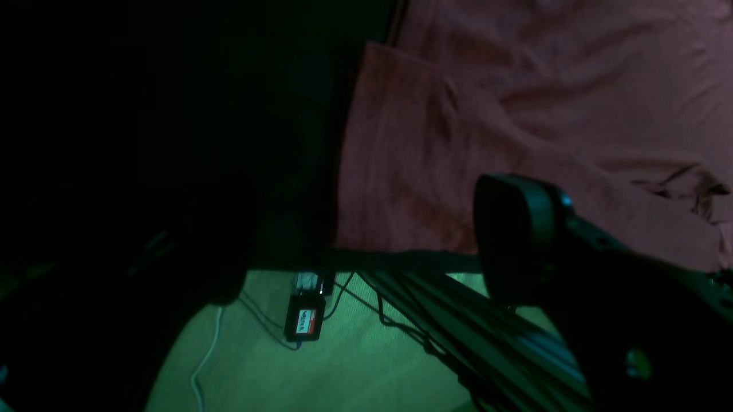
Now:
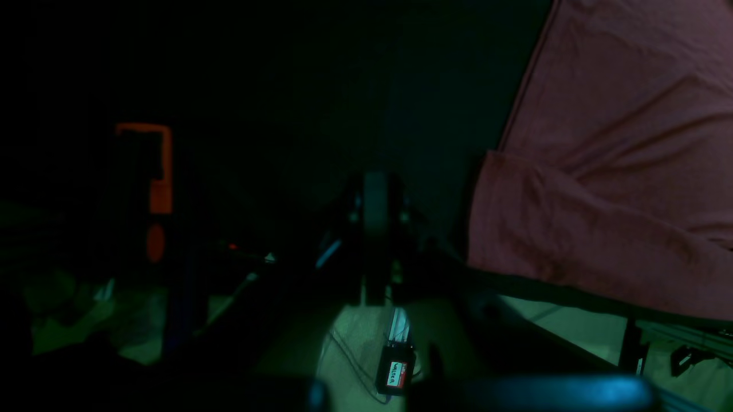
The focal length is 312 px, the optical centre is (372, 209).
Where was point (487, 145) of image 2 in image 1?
[368, 32]
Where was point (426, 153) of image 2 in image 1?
[245, 37]
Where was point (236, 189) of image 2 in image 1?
out of view
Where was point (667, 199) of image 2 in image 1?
[594, 134]
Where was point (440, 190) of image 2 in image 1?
[281, 116]
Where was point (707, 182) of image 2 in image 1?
[633, 112]
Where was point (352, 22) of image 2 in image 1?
out of view
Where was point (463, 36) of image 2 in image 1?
out of view
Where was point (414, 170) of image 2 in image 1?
[222, 72]
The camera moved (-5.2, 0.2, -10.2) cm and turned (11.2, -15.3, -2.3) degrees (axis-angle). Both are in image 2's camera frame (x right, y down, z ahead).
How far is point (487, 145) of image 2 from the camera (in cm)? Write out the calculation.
In image 1: (368, 32)
Lens distortion: small
Without the rotation = (368, 32) rotated by (-11.2, 15.3, 2.3) degrees = (456, 103)
Disparity in y = 103 - 145 = -42 px
Pixels from centre = 103 - 209 = -106 px
Depth = (focal length · move down - pixels from centre · move ahead) / disparity = (312 · 0.2 - (-106) · (-10.2)) / (-42) = (62.4 - 1081.2) / (-42) = -1018.8 / (-42) = 24.3 cm
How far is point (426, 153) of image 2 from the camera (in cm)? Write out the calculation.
In image 1: (245, 37)
Lens distortion: small
Without the rotation = (245, 37) rotated by (-11.2, 15.3, 2.3) degrees = (346, 115)
Disparity in x = 346 - 426 = -80 px
Pixels from centre = 346 - 372 = -26 px
Depth = (focal length · move right - pixels from centre · move ahead) / disparity = (312 · (-5.2) - (-26) · (-10.2)) / (-80) = (-1622.4 - 265.2) / (-80) = -1887.6 / (-80) = 23.6 cm
